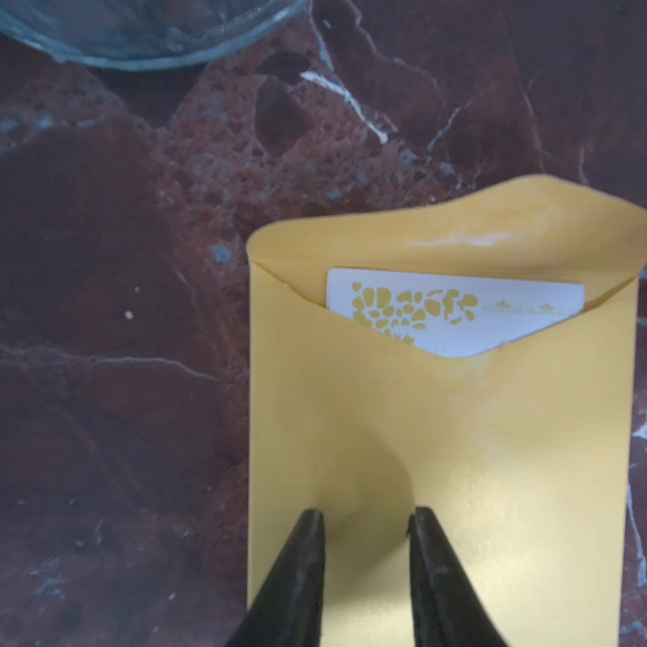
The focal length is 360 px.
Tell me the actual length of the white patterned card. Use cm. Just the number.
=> 6.3
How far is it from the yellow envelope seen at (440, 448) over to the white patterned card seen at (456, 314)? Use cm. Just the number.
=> 3.5
